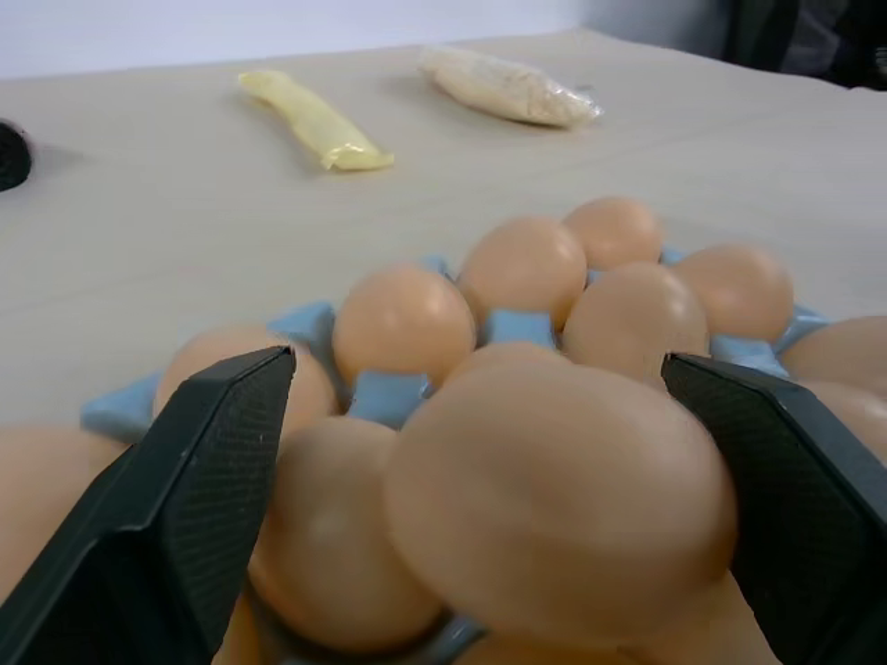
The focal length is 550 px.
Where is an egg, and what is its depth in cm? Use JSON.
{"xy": [561, 502], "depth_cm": 6.3}
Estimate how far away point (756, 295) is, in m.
0.167
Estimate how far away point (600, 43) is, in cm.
77.1
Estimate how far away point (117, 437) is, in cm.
12.1
